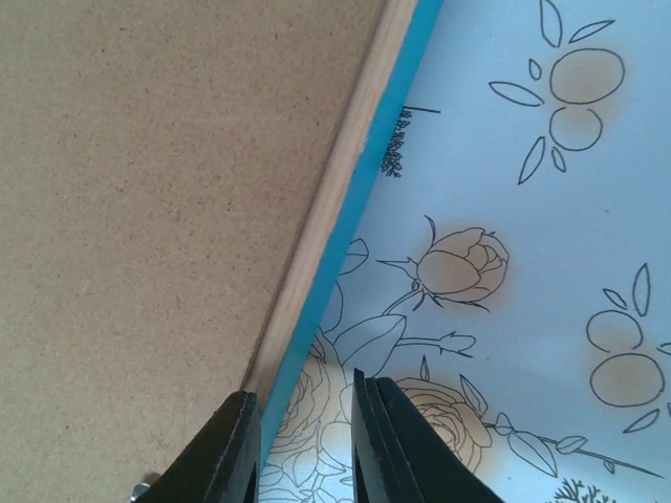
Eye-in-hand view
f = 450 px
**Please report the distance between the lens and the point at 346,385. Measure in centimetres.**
Estimated at 11.1 cm.

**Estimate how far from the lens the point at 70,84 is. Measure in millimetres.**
Roughly 138 mm from the viewpoint.

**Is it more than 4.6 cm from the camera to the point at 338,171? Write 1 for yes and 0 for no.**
1

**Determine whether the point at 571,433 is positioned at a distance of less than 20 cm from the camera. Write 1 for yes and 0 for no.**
1

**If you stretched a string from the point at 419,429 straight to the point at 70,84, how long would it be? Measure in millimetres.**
Estimated: 145 mm.

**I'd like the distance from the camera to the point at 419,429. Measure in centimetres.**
Roughly 6.9 cm.

